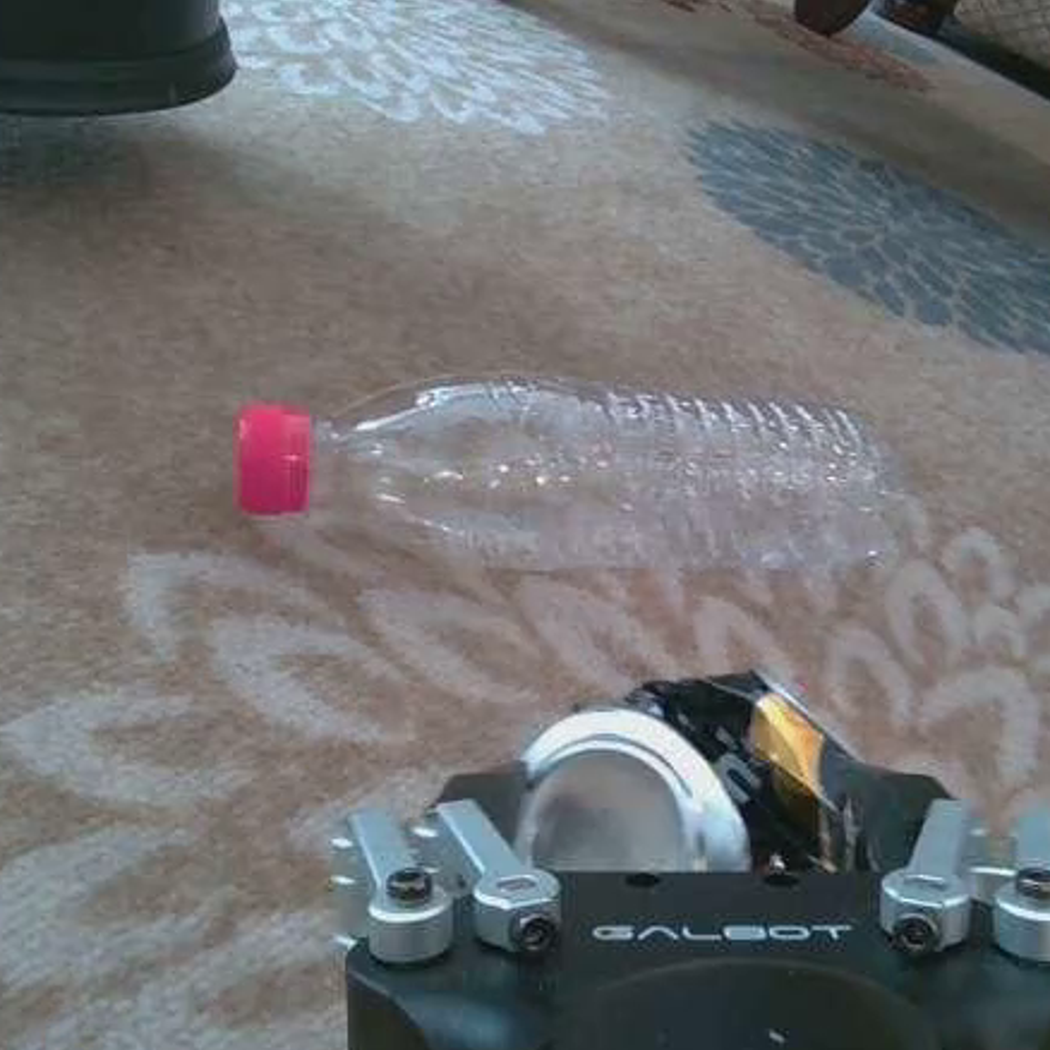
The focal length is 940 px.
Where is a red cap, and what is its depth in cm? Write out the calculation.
Pixel: (274, 454)
Edge pixels: (273, 403), (273, 514)
Apparent size = 514 − 403 = 111 px
Actual size ≈ 3.2 cm
Distance = focal length × actual size / apparent size = 940 × 3.2 / 111 = 27.1 cm
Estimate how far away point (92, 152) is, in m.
0.432
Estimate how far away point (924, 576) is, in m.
0.400
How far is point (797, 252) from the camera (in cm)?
64.2
